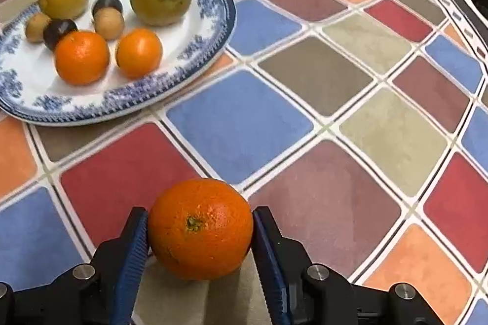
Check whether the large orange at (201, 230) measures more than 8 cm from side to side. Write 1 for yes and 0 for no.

0

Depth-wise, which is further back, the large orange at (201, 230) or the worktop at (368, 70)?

The worktop

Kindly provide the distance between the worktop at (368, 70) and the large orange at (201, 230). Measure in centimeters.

19 cm

